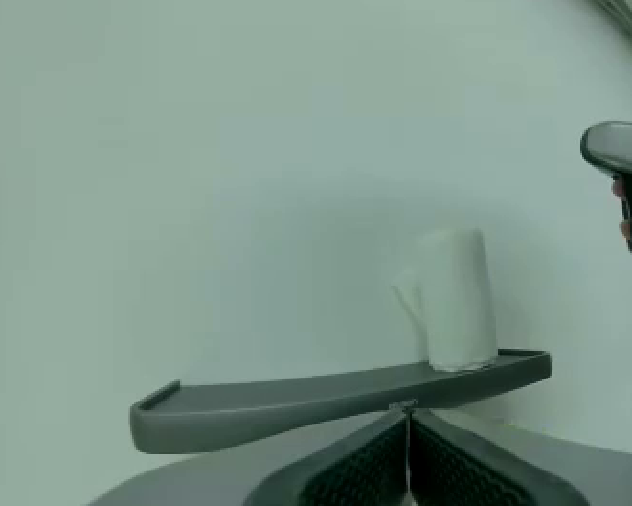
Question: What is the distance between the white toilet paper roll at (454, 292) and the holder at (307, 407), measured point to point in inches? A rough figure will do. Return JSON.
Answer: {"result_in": 5}

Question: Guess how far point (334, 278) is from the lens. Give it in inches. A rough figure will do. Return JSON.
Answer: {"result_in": 10}

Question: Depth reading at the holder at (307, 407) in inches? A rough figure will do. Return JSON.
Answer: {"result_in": 6}

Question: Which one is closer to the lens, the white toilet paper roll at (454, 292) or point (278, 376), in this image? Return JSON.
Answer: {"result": "white toilet paper roll at (454, 292)"}

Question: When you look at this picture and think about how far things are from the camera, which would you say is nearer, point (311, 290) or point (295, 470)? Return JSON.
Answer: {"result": "point (295, 470)"}

